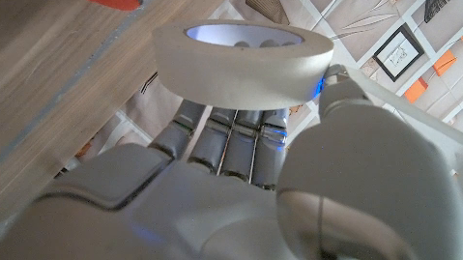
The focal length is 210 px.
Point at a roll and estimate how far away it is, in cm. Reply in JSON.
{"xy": [263, 75], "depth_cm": 9.4}
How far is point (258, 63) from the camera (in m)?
0.092
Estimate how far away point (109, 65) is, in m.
0.330
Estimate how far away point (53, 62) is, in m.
0.229
